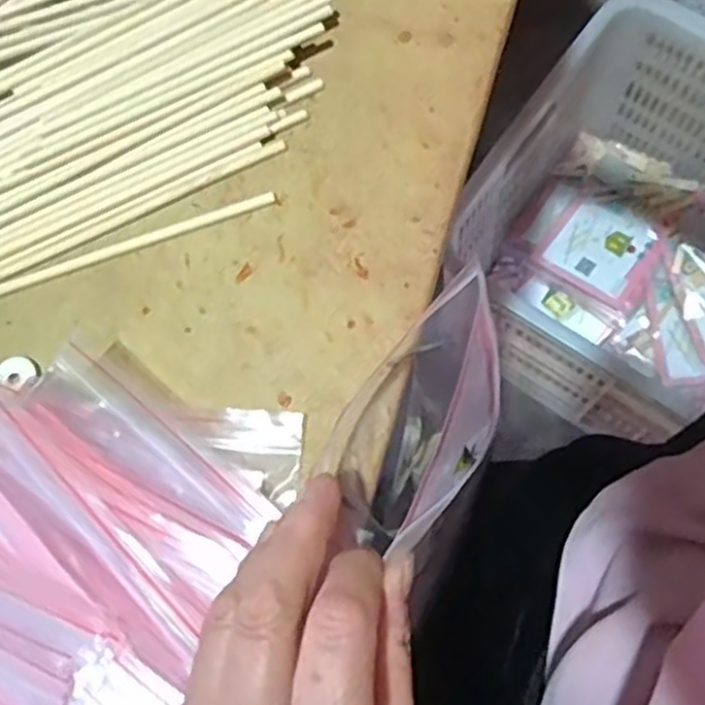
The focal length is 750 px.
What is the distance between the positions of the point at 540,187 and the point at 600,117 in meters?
0.143

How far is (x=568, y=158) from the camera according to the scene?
107.4 centimetres

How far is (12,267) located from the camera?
1.157 ft

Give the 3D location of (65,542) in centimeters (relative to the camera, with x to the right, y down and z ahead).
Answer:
(-10.6, 7.0, 29.2)

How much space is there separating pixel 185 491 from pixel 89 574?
0.043 metres

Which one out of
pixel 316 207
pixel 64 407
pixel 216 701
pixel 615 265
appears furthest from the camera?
pixel 615 265

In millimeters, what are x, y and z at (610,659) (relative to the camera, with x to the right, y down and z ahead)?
(124, 146, 363)

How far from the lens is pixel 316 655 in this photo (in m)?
0.224

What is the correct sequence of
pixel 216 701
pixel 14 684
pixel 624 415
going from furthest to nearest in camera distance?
pixel 624 415 → pixel 14 684 → pixel 216 701

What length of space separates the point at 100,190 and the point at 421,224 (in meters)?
0.151

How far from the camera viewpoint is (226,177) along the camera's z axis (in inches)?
14.04

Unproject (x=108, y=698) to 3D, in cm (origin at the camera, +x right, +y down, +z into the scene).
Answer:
(-8.4, 11.9, 27.5)

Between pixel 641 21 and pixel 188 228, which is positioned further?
pixel 641 21

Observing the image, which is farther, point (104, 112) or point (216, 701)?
point (104, 112)

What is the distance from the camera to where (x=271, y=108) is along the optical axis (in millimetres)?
357

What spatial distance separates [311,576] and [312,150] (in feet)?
0.657

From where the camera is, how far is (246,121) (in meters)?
0.356

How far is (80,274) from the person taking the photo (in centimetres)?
35.1

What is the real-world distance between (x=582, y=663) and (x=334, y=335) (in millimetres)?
205

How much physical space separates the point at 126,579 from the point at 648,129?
0.988 meters

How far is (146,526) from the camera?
0.957ft

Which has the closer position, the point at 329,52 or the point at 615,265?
the point at 329,52

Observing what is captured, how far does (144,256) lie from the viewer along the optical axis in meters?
0.351
